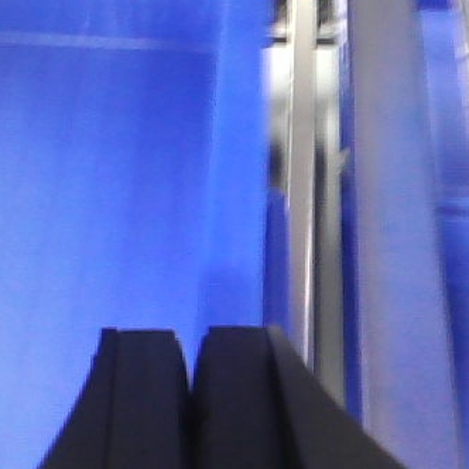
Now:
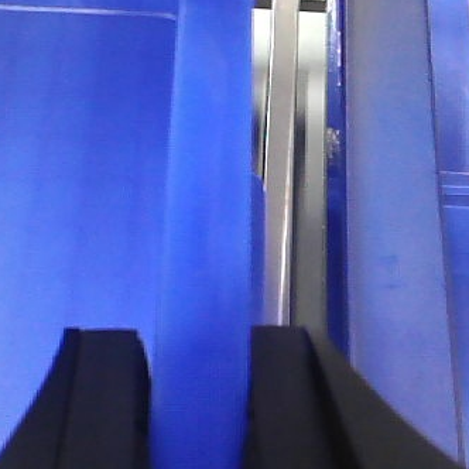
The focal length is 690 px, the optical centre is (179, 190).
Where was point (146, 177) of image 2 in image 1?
[186, 173]
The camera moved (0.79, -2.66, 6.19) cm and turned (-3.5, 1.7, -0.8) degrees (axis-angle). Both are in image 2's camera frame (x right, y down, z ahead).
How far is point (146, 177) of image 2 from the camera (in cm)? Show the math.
In image 1: (186, 173)
Lens distortion: small
With the camera's turn undone = (186, 173) rotated by (3.5, -1.7, 0.8) degrees = (166, 131)
Parallax in y = 131 - 177 = -46 px
Pixels from centre = 131 - 190 = -59 px
Depth = (focal length * move down - pixels from centre * move ahead) / parallax = (690 * (-2.66) - (-59) * 6.19) / (-46) = (-1835.4 - (-365.21)) / (-46) = -1470.19 / (-46) = 32.0 cm
